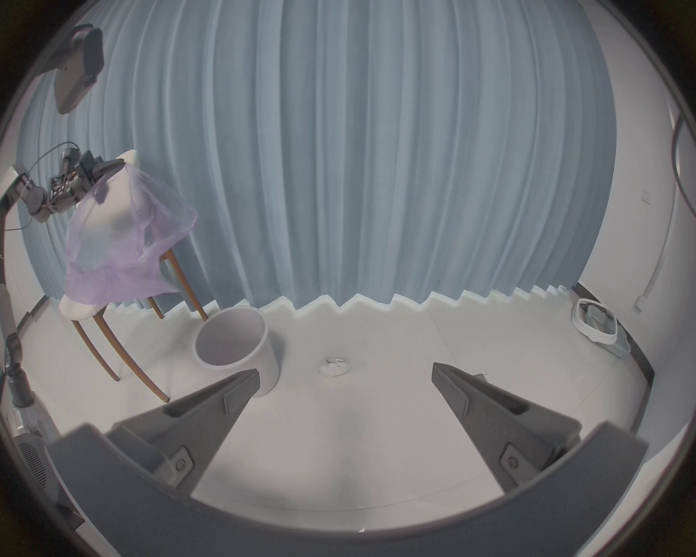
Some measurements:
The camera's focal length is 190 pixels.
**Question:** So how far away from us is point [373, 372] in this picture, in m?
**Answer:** Estimated at 0.573 m.

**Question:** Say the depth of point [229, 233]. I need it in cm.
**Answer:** Roughly 63.1 cm from the viewpoint.

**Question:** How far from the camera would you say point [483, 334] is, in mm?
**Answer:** 666 mm, roughly.

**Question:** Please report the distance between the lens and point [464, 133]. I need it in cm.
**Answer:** The camera is 46.3 cm from point [464, 133].

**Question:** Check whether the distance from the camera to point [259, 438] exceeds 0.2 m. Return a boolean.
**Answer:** true

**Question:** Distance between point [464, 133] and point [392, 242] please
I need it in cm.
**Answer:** Around 46.4 cm, point to point.

